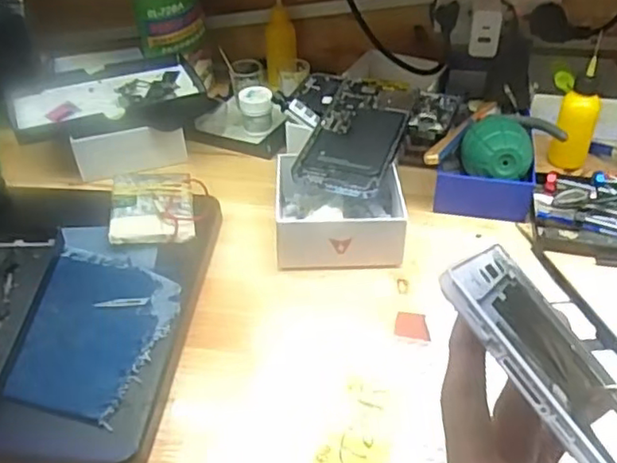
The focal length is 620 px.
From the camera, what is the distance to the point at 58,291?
1.447 ft

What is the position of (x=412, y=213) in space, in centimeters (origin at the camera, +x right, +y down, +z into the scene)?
(9.1, -1.6, 54.2)

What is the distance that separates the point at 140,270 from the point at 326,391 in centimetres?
16.7

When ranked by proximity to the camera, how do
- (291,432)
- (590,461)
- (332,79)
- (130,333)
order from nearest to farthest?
(590,461) → (291,432) → (130,333) → (332,79)

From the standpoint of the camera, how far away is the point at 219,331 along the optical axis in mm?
448

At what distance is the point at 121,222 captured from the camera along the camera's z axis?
1.586 feet

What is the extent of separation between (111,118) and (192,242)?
153 mm

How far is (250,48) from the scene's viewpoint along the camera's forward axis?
2.532ft

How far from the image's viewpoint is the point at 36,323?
41.8 cm

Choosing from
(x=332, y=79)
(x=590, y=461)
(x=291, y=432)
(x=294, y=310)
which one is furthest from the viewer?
(x=332, y=79)

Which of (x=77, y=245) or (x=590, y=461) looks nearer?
(x=590, y=461)

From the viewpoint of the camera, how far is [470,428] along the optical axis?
0.236 metres

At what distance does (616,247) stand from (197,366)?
1.107 feet

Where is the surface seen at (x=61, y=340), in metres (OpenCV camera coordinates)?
(-0.160, 0.070, 0.410)

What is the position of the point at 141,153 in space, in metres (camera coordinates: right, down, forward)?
(-0.154, -0.071, 0.578)

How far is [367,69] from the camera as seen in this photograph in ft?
2.319

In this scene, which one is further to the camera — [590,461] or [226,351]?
[226,351]

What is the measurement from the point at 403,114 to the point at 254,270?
197 millimetres

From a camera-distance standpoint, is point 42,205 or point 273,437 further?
point 42,205

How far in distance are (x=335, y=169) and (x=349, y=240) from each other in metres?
0.069

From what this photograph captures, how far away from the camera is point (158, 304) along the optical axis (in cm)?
43.4

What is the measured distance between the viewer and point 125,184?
0.524 metres

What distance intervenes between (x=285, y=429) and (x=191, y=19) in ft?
1.457
